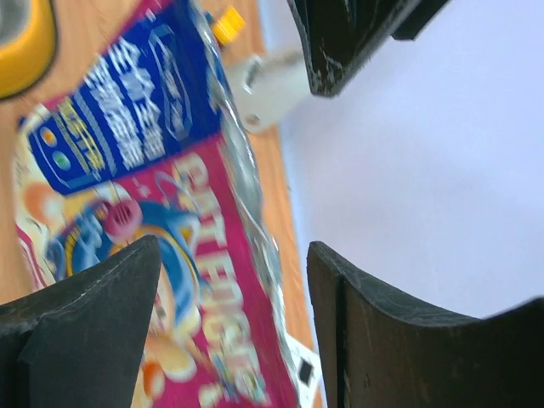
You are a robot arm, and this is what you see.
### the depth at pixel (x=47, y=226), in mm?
295

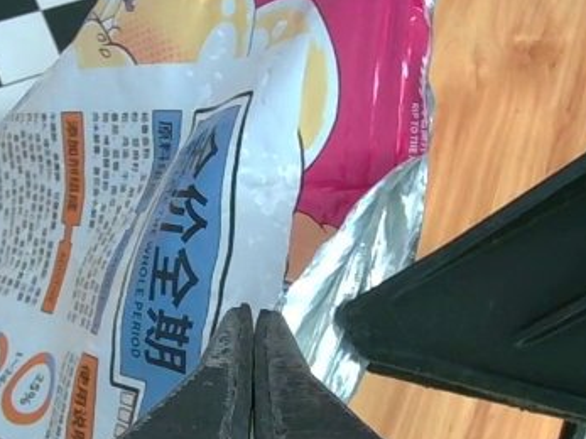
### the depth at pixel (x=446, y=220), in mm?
502

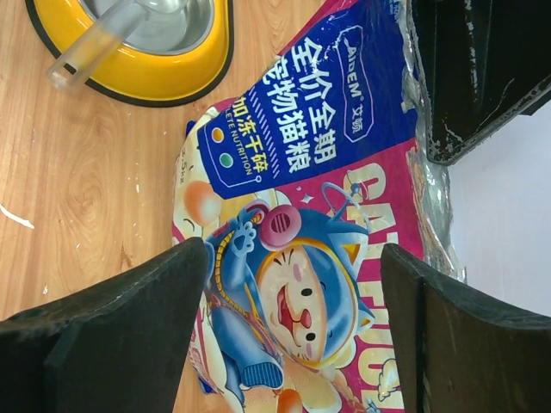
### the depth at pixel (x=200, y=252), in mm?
144

